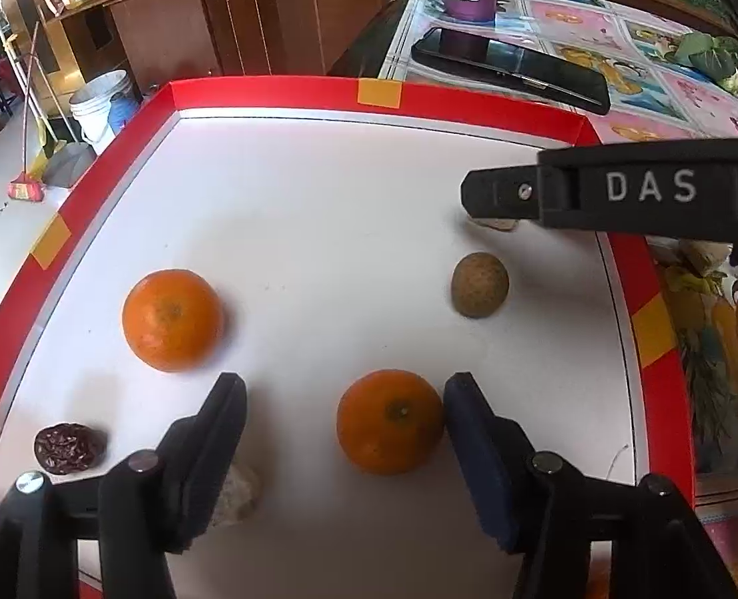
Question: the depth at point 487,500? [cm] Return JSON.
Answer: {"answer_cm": 7.7}

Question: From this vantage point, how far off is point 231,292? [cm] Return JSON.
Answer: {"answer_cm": 15.7}

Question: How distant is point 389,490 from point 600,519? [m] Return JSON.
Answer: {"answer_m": 0.070}

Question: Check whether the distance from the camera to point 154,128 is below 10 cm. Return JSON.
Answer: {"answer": false}

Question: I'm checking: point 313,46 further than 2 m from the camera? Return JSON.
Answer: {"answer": false}

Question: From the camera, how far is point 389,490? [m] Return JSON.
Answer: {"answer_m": 0.119}

